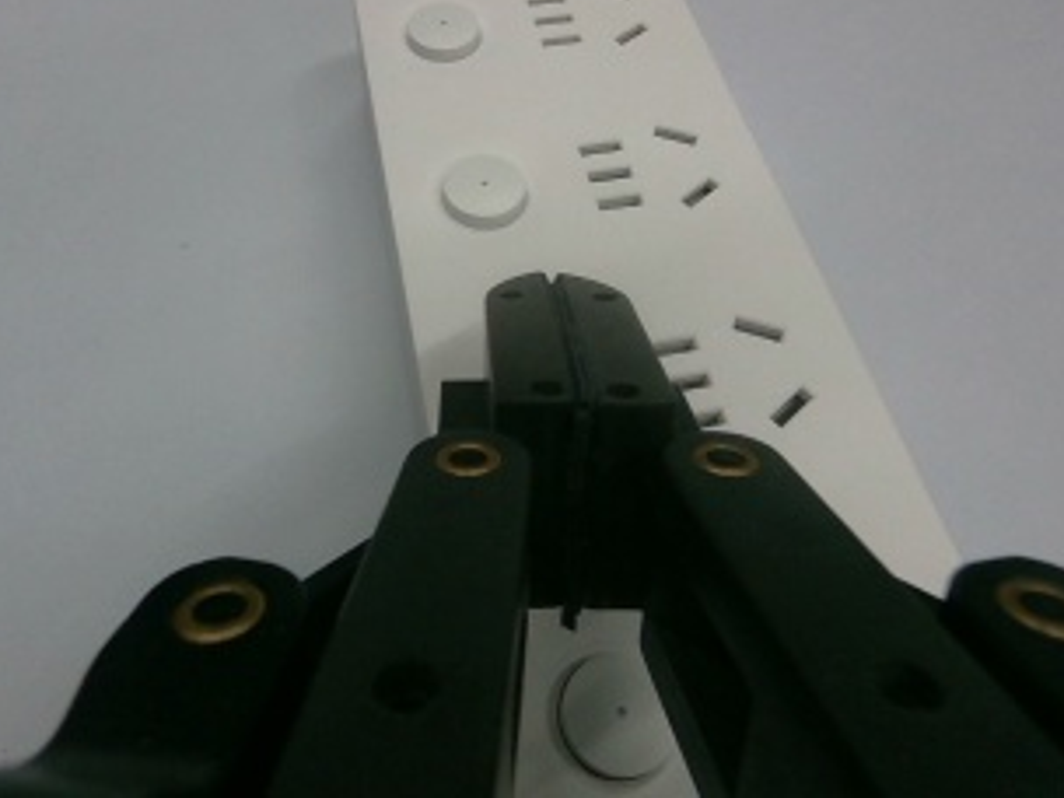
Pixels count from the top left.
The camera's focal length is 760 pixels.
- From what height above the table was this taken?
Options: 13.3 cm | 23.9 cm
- 13.3 cm
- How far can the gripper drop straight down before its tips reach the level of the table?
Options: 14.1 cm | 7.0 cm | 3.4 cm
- 3.4 cm
